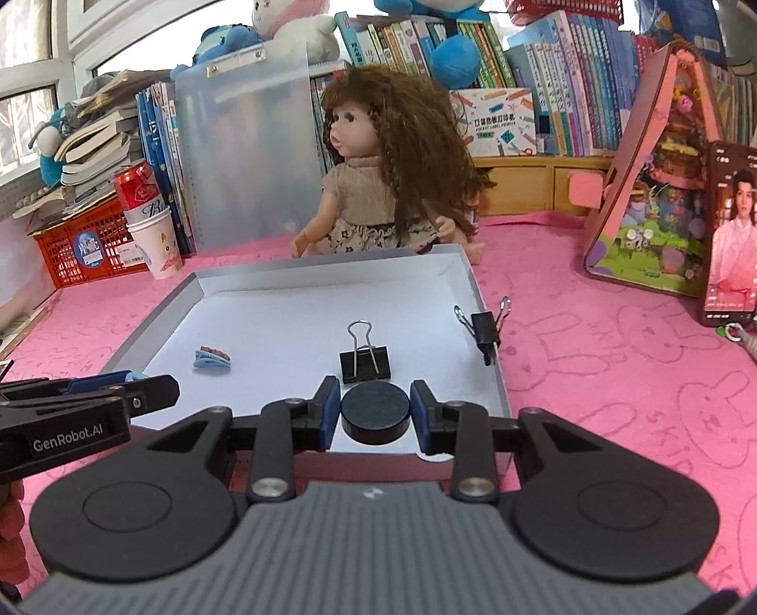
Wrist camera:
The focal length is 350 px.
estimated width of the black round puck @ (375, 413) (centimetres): 2.3
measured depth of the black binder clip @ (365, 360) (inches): 9.5
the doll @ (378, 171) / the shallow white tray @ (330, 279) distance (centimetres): 13.2
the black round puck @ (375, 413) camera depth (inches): 4.5
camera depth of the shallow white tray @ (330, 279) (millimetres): 361
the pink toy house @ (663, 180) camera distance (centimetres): 23.3
